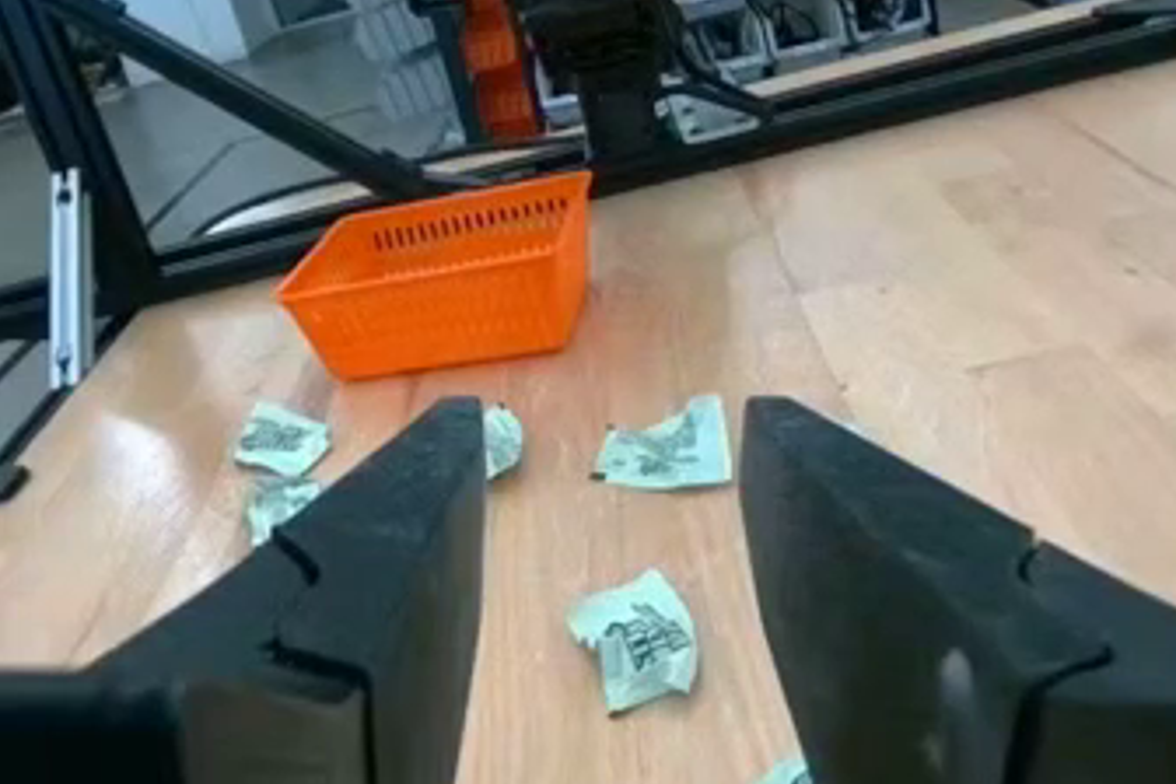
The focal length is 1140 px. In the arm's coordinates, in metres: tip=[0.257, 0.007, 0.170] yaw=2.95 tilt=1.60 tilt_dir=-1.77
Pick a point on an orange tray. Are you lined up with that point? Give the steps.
Orange tray: pixel (442, 281)
Spot straight below the gripper: below the image
Offset right in the image ≈ -0.075 m
Offset up in the image ≈ 0.408 m
Image right, in the arm's axes = (cos(yaw), sin(yaw)) = (cos(2.95), sin(2.95)) = (-0.982, 0.190)
Image up, in the arm's axes = (-sin(yaw), cos(yaw)) = (-0.190, -0.982)
Move = offset right × image right + offset up × image up = -0.075 × (-0.982, 0.190) + 0.408 × (-0.190, -0.982) = (-0.004, -0.415) m
Goal = tip + move = (0.257, 0.007) + (-0.004, -0.415) = (0.253, -0.408) m
Distance to move = √((-0.004)² + (-0.415)²) = 0.415 m
Lined up (within 0.02 m)? 0.415 ≥ 0.02, so no
